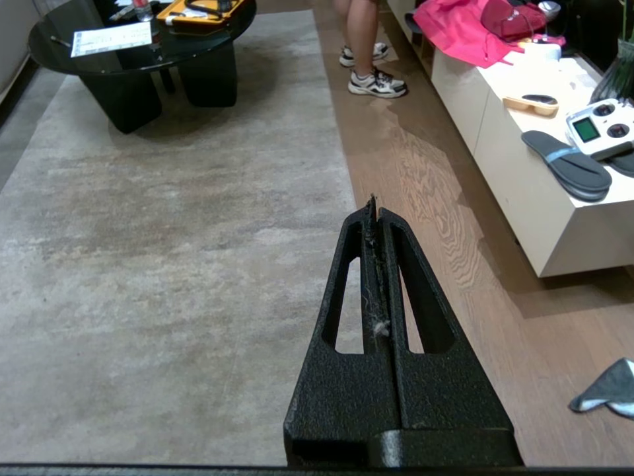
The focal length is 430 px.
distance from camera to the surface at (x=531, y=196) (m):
1.18
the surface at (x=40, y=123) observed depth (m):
2.06
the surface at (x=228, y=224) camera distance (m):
1.57
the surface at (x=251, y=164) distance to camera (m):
1.78
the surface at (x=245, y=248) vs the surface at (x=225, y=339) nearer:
surface at (x=225, y=339)
